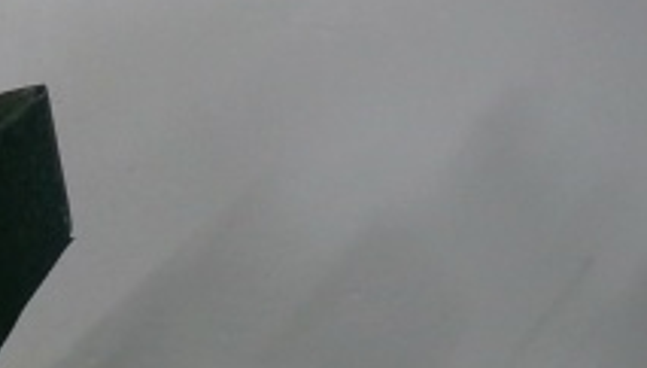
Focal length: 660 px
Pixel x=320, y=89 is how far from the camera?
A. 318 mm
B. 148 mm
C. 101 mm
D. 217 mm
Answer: B
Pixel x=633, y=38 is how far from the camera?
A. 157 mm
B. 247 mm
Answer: A
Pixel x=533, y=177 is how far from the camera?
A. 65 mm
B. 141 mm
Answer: B
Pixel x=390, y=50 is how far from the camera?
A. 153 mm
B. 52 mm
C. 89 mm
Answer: A
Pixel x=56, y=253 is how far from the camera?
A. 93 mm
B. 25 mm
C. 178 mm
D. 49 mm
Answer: A
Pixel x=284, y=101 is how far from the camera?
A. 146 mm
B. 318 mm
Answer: A
